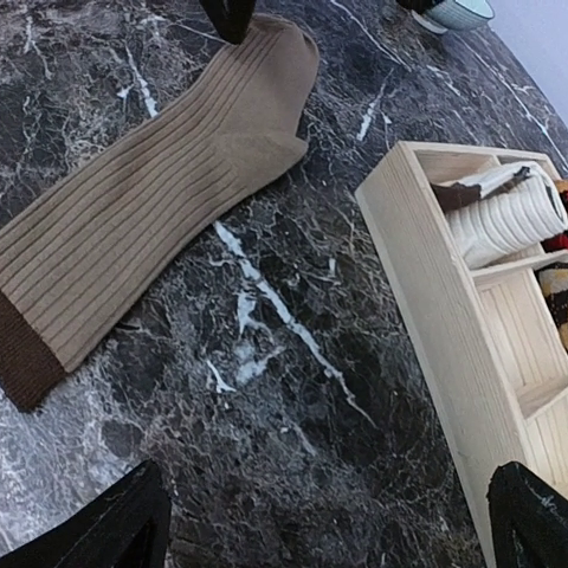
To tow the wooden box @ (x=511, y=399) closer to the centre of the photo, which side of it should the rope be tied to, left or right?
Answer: Left
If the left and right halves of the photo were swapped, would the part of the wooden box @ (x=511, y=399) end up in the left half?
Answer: Yes
